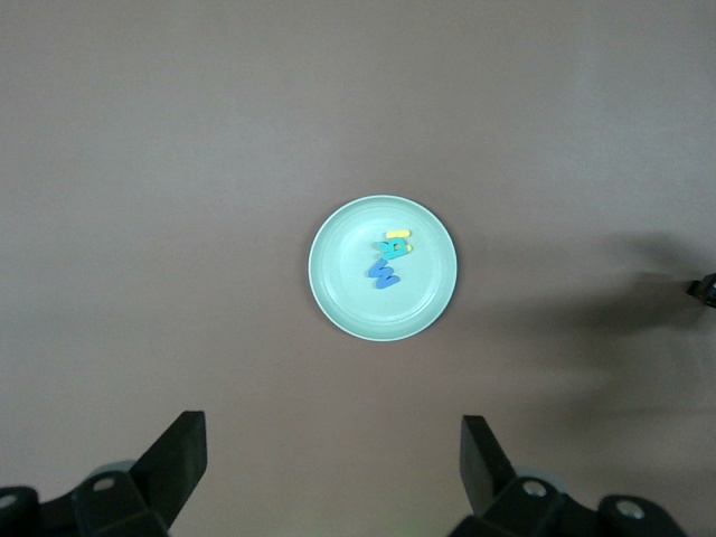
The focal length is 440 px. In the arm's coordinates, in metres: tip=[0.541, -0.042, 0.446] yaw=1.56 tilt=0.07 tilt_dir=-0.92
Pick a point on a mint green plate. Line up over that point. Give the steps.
Mint green plate: at (374, 313)
Spot straight below the gripper: (372, 275)
Gap right in the picture ≈ 0.002 m
Gap up in the picture ≈ -0.055 m
Picture right, in the arm's axes = (cos(yaw), sin(yaw)) = (cos(1.56), sin(1.56)) = (0.011, 1.000)
Picture up, in the arm's axes = (-sin(yaw), cos(yaw)) = (-1.000, 0.011)
Move = gap right * picture right + gap up * picture up = 0.002 * (0.011, 1.000) + (-0.055) * (-1.000, 0.011) = (0.055, 0.001) m
New position = tip + move = (0.541, -0.042) + (0.055, 0.001) = (0.596, -0.041) m
Distance to move = sqrt(0.055^2 + 0.001^2) = 0.055 m
Lined up before moving (within 0.02 m)? 0.055 >= 0.02, so no
